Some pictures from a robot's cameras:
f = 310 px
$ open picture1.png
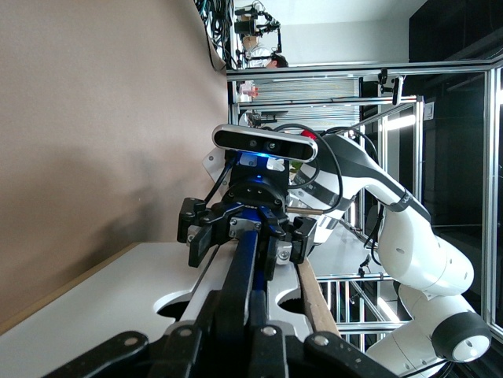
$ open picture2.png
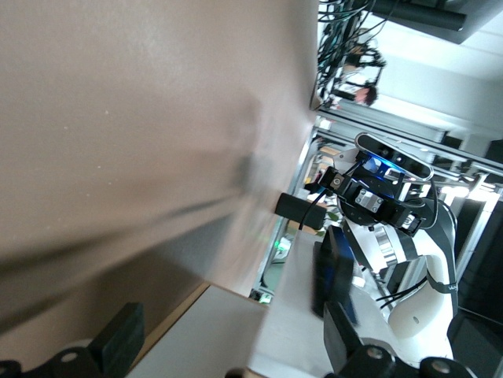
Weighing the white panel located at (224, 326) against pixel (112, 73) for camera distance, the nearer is pixel (112, 73).
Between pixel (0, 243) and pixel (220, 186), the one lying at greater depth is pixel (220, 186).
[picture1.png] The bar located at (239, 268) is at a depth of 156 millimetres.
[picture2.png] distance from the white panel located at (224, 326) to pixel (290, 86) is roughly 448 millimetres
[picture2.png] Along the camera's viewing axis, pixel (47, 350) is 171 millimetres out.
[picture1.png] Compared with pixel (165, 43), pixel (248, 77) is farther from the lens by 779 millimetres.
